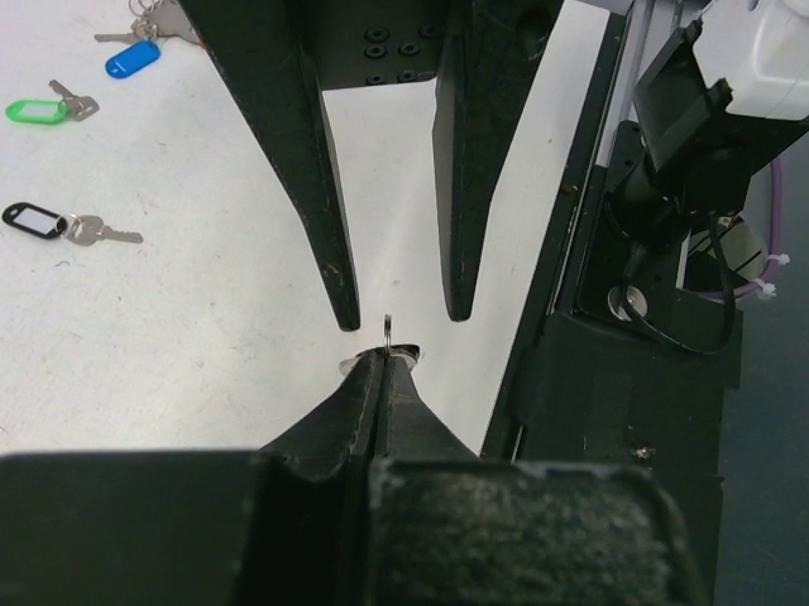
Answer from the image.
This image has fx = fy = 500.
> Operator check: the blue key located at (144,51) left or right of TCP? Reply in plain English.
In this image, the blue key located at (144,51) sits on the gripper's left.
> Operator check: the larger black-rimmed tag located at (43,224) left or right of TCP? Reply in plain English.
In this image, the larger black-rimmed tag located at (43,224) sits on the gripper's left.
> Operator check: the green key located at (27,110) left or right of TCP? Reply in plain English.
In this image, the green key located at (27,110) sits on the gripper's left.
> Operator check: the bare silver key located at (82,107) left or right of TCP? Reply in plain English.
In this image, the bare silver key located at (82,107) sits on the gripper's left.
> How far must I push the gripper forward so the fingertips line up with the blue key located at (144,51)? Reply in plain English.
The forward offset of the blue key located at (144,51) from the gripper's fingertips along the approach axis is 362 mm.
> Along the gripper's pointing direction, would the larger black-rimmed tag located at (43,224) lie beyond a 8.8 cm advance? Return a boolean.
True
